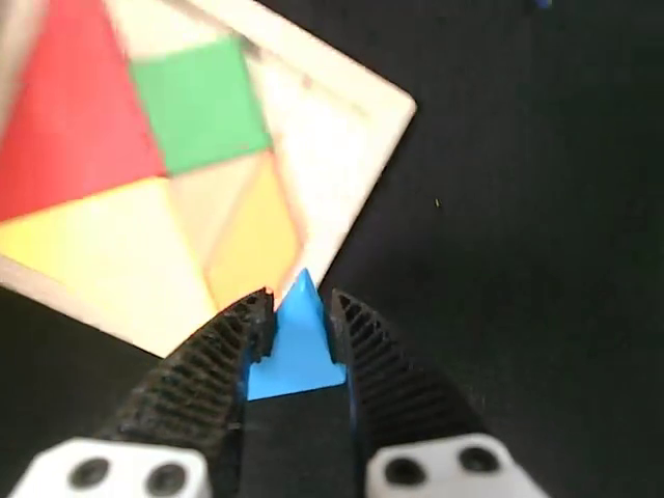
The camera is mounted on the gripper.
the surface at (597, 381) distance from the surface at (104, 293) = 195 mm
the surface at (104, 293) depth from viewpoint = 167 mm
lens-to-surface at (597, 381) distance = 193 mm
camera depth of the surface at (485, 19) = 161 mm
